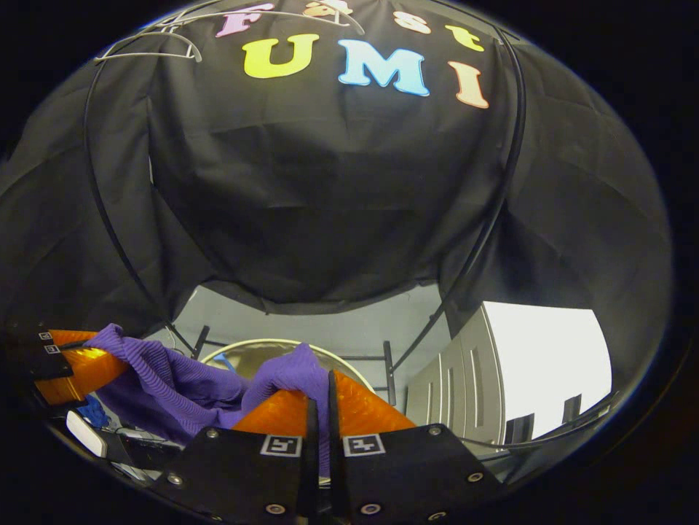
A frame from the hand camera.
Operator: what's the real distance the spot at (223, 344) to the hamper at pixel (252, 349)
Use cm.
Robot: 57.7 cm.
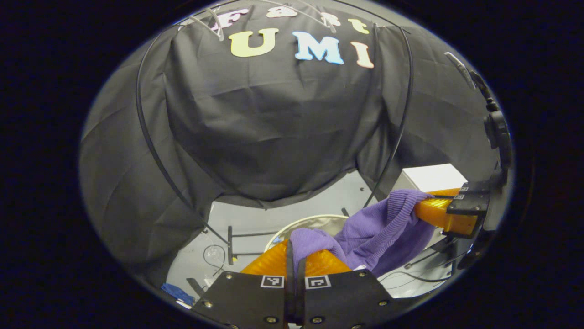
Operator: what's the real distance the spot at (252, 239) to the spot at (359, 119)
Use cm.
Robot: 128.3 cm.
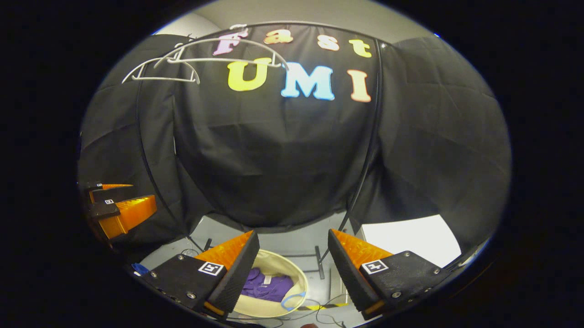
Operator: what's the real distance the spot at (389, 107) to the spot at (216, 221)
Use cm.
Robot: 180.8 cm.
